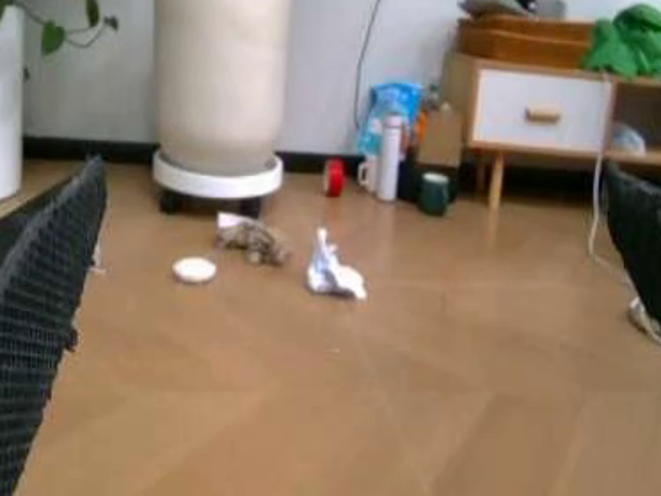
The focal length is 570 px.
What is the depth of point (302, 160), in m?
2.10
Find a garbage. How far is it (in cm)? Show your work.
Pixel: (238, 232)
Endpoints: (217, 223), (287, 258)
Apparent size = sqrt((287 - 217)^2 + (258 - 223)^2) = 78 px
Actual size ≈ 20.0 cm
Distance = focal length * actual size / apparent size = 570 * 20.0 / 78 = 146.2 cm
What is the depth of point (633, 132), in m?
1.96
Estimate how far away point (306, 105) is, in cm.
207.4
